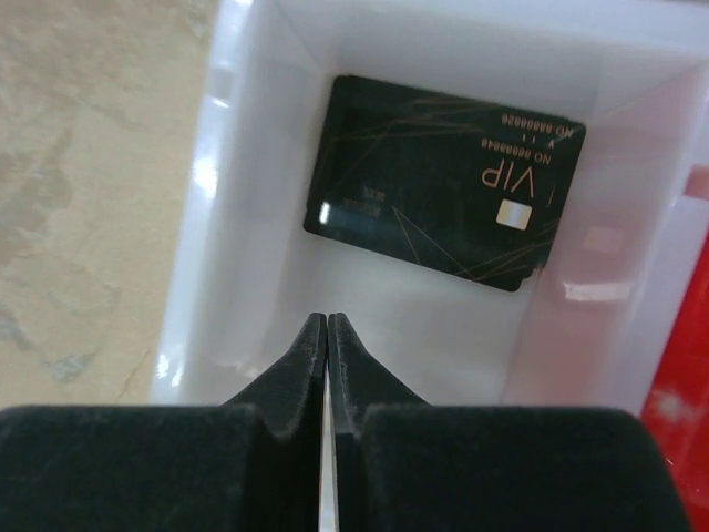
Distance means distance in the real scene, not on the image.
How far apart, point to point, are the point at x=110, y=90 and the point at x=605, y=251? A rough figure will do. Tell me briefly.
They're about 199 mm apart.
At which pixel can you see the black card, and how far away, in millimetres?
x=447, y=183, 181 mm
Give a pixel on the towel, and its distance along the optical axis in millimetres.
The camera can't see the towel from here.
Is a white bin visible? Answer yes or no.
Yes.
If I'm looking through this camera, how far away is the point at x=387, y=193? A rough figure will do. Tell me briefly.
Approximately 185 mm.
